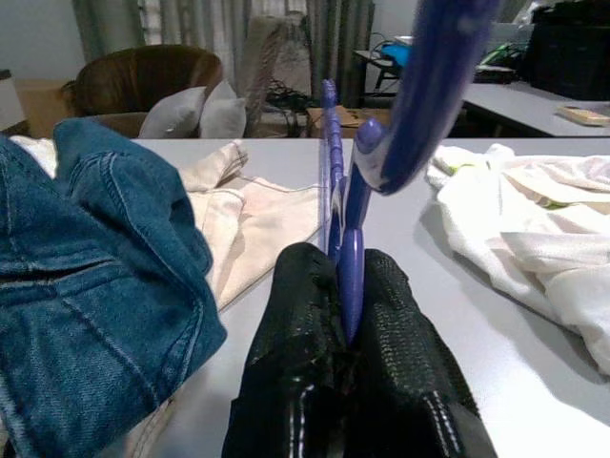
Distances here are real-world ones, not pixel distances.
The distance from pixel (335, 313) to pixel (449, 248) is 33.8cm.
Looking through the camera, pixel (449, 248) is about 37.8cm away.
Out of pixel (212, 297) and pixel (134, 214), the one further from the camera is pixel (134, 214).
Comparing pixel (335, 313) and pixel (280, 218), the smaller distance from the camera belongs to pixel (335, 313).
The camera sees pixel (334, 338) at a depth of 6.4cm.
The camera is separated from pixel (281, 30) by 119.4cm.
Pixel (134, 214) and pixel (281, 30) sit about 115.9cm from each other.
